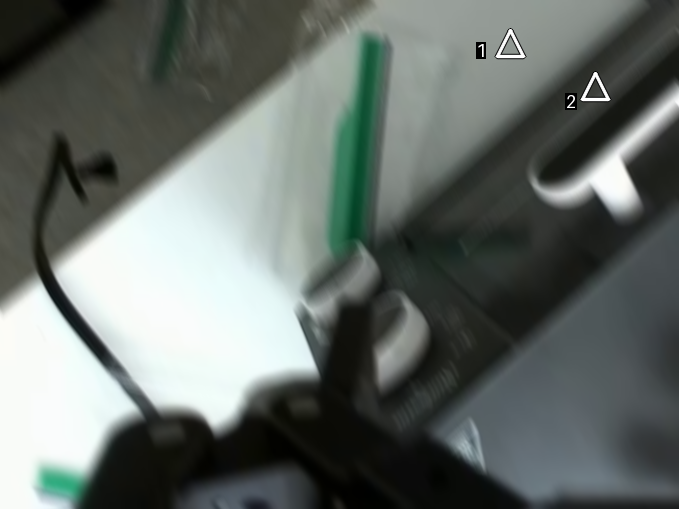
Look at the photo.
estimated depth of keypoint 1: 44.9cm
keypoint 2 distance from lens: 39.4cm
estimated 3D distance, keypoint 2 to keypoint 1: 7.5cm
